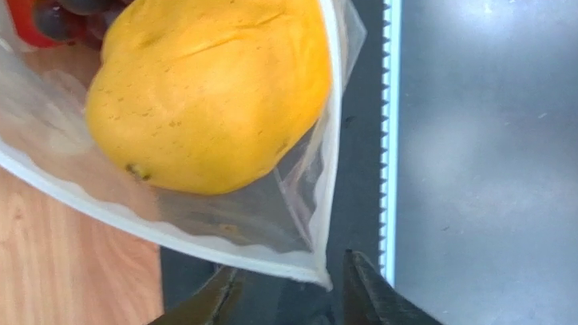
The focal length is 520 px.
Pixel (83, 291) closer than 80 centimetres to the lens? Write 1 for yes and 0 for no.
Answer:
1
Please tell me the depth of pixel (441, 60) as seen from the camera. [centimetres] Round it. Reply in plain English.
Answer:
About 37 centimetres from the camera.
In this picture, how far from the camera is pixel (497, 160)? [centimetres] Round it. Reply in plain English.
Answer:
That's 40 centimetres.
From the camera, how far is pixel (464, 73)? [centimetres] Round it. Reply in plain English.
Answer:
Somewhere near 38 centimetres.
